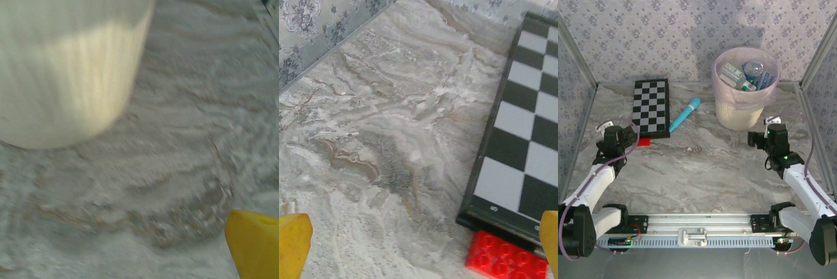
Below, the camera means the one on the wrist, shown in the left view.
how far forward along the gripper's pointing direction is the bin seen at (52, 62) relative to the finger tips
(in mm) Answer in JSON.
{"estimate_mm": 91}
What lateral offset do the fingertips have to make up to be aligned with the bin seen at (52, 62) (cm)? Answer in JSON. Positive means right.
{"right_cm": -3.7}
